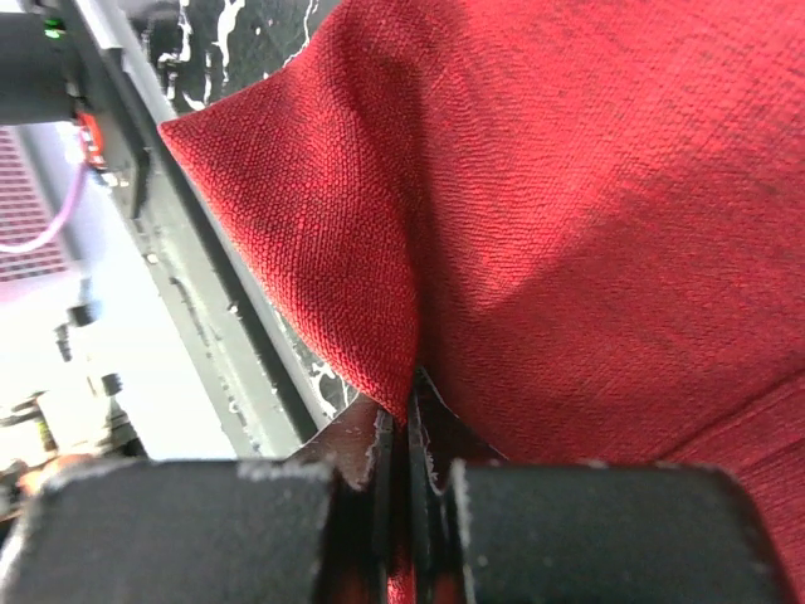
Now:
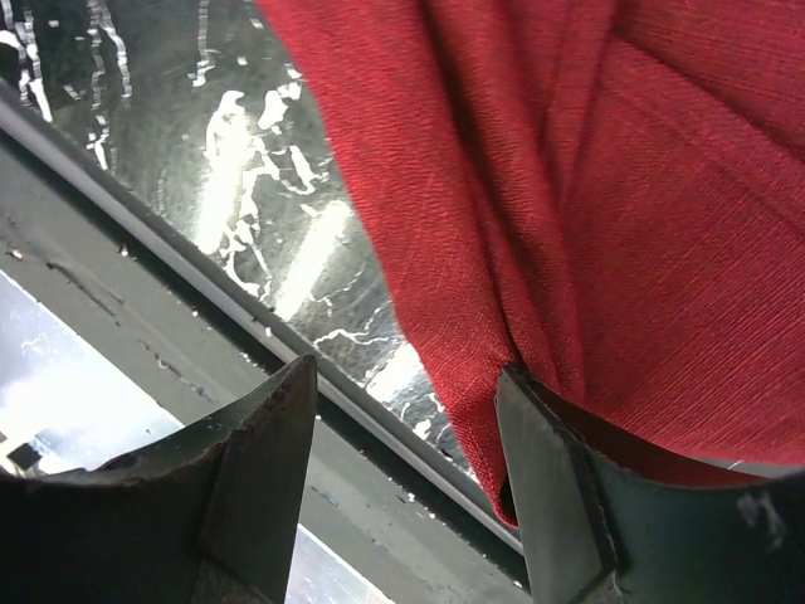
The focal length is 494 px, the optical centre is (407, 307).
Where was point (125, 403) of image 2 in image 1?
[195, 406]
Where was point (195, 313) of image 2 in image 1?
[274, 391]
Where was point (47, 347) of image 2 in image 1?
[151, 327]
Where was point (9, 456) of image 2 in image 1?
[99, 379]
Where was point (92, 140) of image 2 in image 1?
hidden
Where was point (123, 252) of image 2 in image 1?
[232, 309]
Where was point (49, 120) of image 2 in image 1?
hidden
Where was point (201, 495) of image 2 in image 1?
on the gripper
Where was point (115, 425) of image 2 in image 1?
[182, 413]
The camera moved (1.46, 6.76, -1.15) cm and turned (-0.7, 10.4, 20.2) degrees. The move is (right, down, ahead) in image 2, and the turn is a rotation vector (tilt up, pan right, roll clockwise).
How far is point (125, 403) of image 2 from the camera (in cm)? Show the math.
In image 1: (195, 406)
Lens distortion: small
With the camera's turn undone = (195, 406) rotated by (0.7, -10.4, -20.2) degrees = (134, 498)
Disparity in y = 498 − 403 = 95 px
Pixels from centre = 498 − 307 = 191 px
Depth = (focal length × move down − pixels from centre × move ahead) ÷ disparity = (494 × 6.76 − 191 × (-1.15)) ÷ 95 = (3339.44 − (-219.65)) ÷ 95 = 3559.09 ÷ 95 = 37.5 cm
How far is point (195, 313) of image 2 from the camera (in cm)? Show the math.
In image 1: (274, 391)
Lens distortion: small
With the camera's turn undone = (274, 391) rotated by (0.7, -10.4, -20.2) degrees = (214, 449)
Disparity in y = 449 − 313 = 136 px
Pixels from centre = 449 − 307 = 142 px
Depth = (focal length × move down − pixels from centre × move ahead) ÷ disparity = (494 × 6.76 − 142 × (-1.15)) ÷ 136 = (3339.44 − (-163.3)) ÷ 136 = 3502.74 ÷ 136 = 25.8 cm
